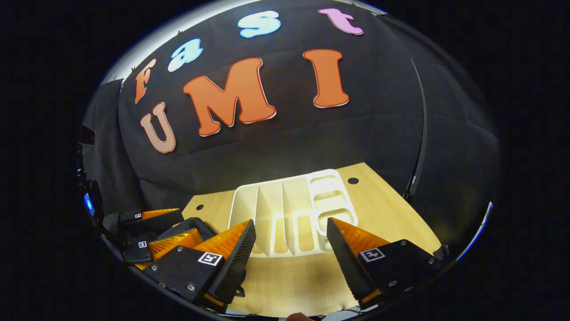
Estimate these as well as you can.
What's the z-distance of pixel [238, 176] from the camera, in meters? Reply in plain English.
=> The range from the camera to pixel [238, 176] is 0.692 m.
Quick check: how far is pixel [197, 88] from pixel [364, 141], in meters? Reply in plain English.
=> Pixel [197, 88] and pixel [364, 141] sit about 0.770 m from each other.
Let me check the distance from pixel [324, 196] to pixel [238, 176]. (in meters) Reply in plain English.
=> A straight line from pixel [324, 196] to pixel [238, 176] would be 0.477 m long.
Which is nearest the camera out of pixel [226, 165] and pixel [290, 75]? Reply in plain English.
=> Between pixel [226, 165] and pixel [290, 75], the one that comes first in depth is pixel [290, 75].
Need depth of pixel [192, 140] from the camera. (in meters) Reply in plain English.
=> The distance between the camera and pixel [192, 140] comes out to 0.552 m.
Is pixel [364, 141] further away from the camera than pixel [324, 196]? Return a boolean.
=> true
